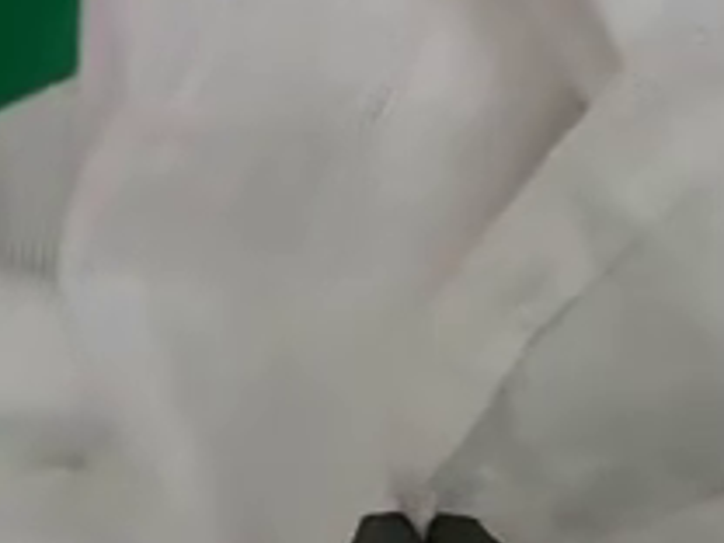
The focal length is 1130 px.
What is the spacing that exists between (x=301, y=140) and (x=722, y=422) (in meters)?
0.063

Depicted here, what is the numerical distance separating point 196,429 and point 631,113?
6.6 cm

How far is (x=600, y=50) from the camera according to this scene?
145 mm

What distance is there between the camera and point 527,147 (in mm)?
147

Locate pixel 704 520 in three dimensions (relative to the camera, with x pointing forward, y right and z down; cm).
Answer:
(13.5, 4.1, 3.0)

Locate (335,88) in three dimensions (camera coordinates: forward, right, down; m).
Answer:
(0.149, -0.004, -0.023)

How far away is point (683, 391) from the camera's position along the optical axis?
13.3cm

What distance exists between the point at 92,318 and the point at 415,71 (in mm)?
53

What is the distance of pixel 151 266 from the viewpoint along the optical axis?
0.484 feet

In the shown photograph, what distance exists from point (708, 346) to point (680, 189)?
0.019 m

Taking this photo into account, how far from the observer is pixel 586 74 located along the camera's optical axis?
14.7cm

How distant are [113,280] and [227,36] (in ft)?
0.116

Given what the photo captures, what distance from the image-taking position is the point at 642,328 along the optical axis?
13.4 cm

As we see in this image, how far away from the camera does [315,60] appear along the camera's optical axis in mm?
150

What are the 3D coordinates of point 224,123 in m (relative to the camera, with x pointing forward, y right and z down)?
(0.150, -0.018, -0.019)

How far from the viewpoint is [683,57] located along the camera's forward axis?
5.57 inches

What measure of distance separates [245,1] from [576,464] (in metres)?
0.073

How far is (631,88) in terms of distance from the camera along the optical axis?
0.462ft
